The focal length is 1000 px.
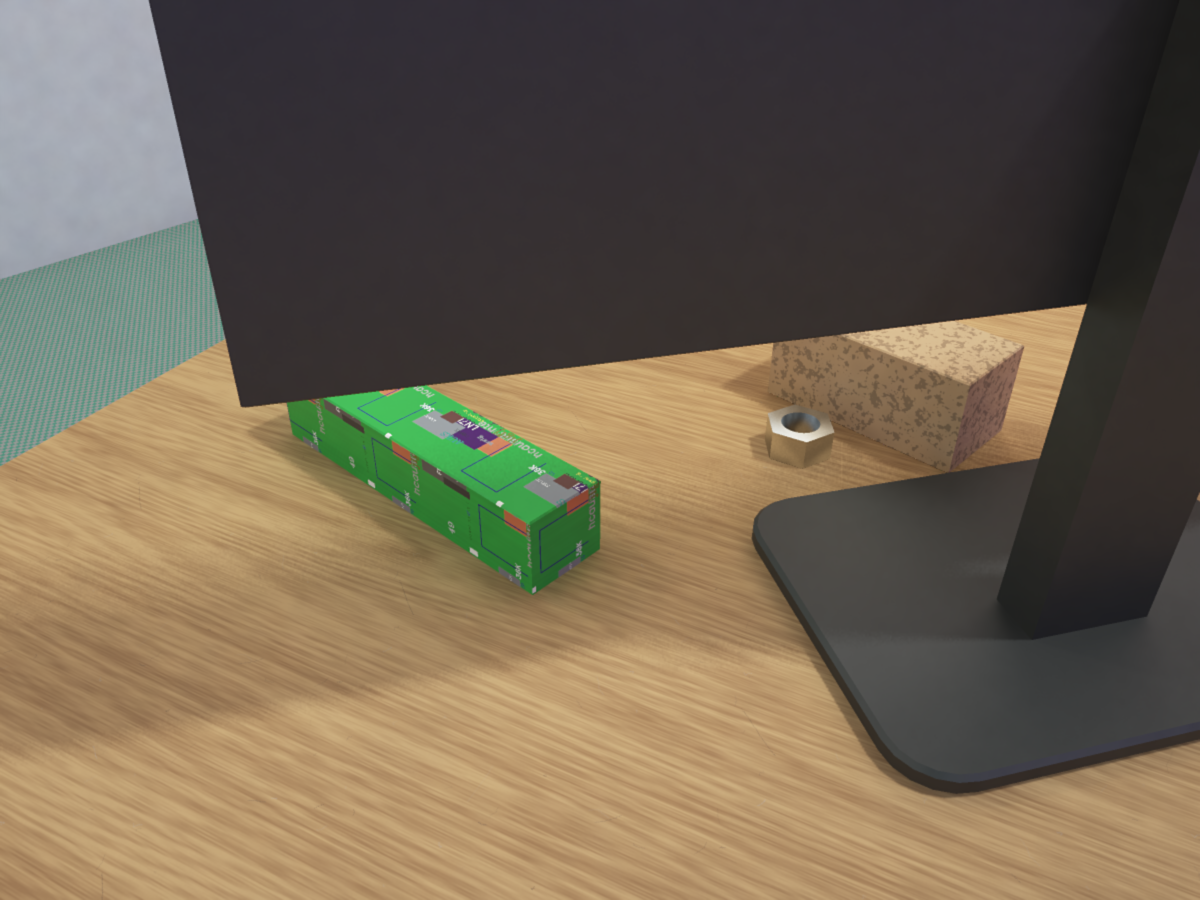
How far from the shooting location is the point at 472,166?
0.269 meters

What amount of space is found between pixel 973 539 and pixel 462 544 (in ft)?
0.771

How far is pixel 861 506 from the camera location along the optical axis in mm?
479

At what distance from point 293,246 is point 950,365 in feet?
1.151

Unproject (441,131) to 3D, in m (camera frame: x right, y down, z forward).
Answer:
(-0.041, -0.083, 0.261)

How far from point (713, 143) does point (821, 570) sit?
0.723ft

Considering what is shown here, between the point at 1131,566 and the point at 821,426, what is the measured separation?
17.0 centimetres

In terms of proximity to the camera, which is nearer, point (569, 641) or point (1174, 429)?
point (1174, 429)

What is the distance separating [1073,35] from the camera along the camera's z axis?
0.293 meters

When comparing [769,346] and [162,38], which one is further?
[769,346]

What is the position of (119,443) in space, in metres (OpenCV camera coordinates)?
(-0.258, -0.003, 0.538)

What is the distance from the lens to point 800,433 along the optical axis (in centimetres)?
51.9

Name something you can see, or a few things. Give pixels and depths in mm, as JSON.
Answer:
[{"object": "nut", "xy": [799, 436], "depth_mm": 517}]

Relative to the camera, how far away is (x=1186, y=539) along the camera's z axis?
46.0 centimetres

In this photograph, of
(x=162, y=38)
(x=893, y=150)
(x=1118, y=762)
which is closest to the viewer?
(x=162, y=38)

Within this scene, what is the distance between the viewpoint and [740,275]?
308mm

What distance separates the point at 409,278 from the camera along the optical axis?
281mm

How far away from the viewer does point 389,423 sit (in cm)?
48.0
